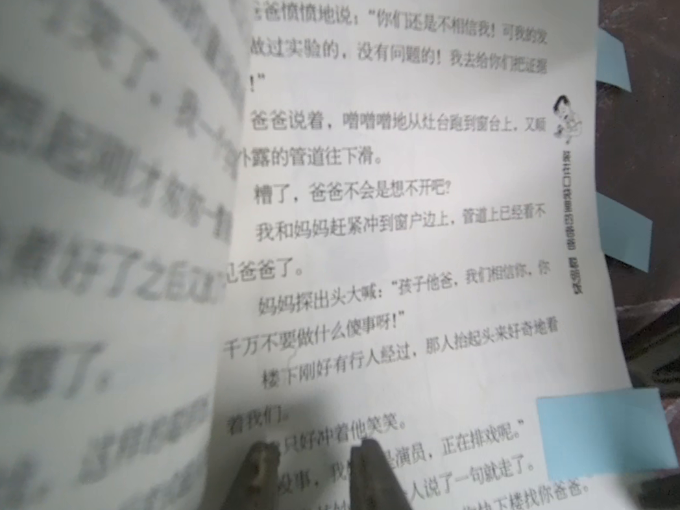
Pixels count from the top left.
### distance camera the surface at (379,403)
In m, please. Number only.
0.111

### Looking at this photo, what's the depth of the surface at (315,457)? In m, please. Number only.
0.104

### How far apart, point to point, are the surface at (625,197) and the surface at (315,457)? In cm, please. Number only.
14.9

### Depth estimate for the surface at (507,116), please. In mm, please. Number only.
124

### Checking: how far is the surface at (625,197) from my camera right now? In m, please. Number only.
0.174

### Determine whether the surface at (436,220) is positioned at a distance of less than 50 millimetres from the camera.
no

